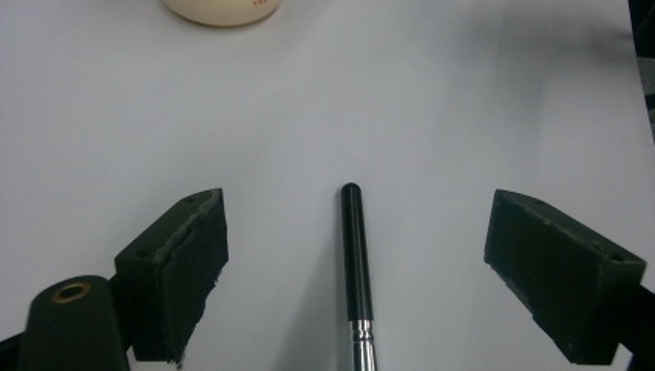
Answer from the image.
Query: Distance of point (295,277) relative to the handle near (356,255)? Measure in cm.
Result: ~3.2 centimetres
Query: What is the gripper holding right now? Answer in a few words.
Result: Nothing, it is open
Query: Point (436,119) or point (488,322), farther from camera?
Result: Point (436,119)
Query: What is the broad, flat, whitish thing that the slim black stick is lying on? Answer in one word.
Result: Table
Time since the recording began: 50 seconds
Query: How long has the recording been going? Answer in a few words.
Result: 50 seconds
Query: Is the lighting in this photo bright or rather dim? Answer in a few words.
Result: Rather dim
